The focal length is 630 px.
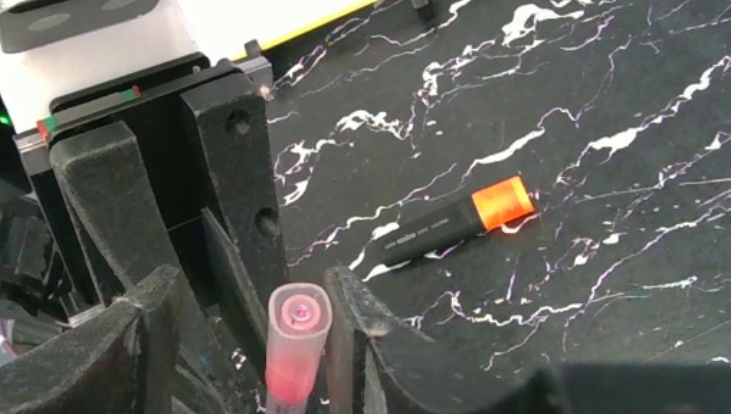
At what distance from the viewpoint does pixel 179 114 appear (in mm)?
175

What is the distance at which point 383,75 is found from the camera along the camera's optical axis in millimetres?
522

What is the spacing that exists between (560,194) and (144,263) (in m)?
0.318

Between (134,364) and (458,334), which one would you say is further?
(458,334)

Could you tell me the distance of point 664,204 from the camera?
15.78 inches

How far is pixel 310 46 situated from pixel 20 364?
1.693ft

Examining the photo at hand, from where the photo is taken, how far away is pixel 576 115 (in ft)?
1.460

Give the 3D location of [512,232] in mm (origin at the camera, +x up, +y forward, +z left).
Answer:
(-17, 426, -95)

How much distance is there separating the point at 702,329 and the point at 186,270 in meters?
0.295

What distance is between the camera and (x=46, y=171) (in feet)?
0.558

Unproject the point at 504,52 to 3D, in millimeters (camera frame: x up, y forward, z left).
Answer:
(117, 488, -102)

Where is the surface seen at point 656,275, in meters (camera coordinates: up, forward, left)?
(-0.040, 0.385, -0.166)

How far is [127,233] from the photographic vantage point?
165 mm

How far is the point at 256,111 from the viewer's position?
0.579 feet

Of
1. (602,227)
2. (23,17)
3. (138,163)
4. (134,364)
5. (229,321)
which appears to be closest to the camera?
(134,364)

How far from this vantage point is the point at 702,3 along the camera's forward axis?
1.464 feet

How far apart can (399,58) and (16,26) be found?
415 mm

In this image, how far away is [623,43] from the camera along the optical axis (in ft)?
1.492

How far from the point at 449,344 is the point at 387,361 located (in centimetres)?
33.4

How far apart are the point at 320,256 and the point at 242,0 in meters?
0.240

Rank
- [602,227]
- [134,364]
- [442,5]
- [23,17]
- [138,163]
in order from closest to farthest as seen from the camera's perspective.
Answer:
[134,364] < [23,17] < [138,163] < [602,227] < [442,5]

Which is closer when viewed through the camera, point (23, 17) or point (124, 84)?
point (23, 17)
